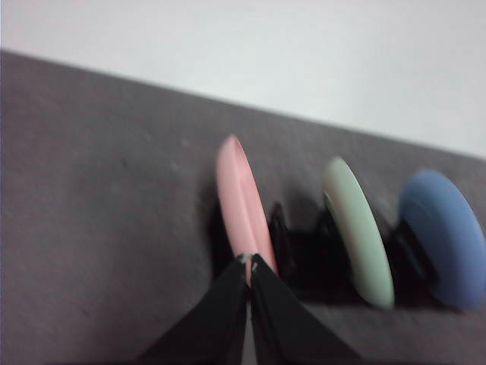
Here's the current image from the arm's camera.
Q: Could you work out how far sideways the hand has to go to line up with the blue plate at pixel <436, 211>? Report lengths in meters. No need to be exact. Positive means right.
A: 0.23
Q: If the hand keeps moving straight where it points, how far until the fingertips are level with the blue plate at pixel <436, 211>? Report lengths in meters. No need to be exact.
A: 0.28
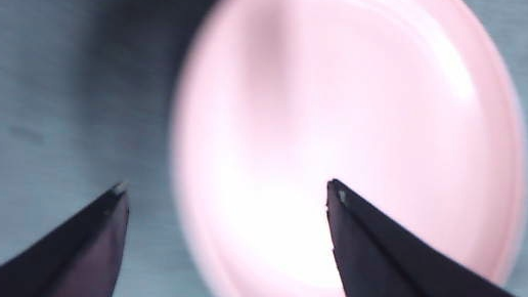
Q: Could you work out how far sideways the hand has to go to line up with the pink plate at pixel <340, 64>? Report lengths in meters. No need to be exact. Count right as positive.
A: 0.06
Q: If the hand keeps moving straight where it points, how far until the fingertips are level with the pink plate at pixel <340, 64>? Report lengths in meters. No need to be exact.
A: 0.14
